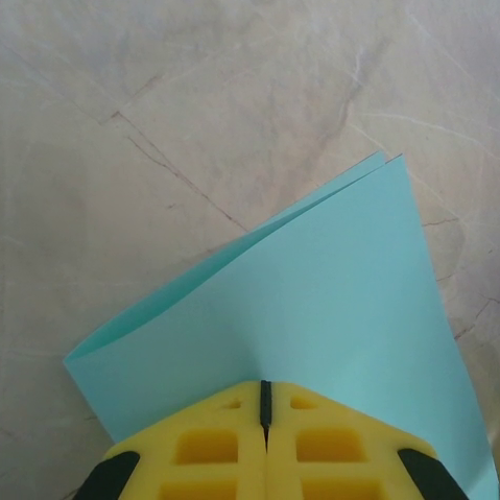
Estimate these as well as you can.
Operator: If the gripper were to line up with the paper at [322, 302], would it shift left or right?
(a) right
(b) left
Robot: a
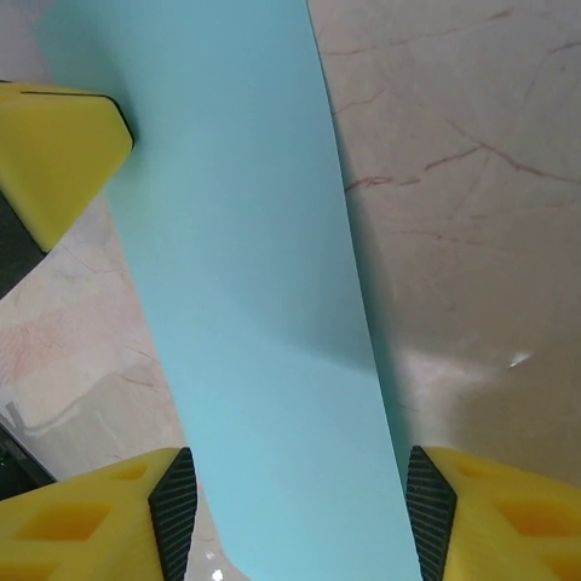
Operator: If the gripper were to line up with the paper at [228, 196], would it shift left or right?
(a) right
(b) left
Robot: b
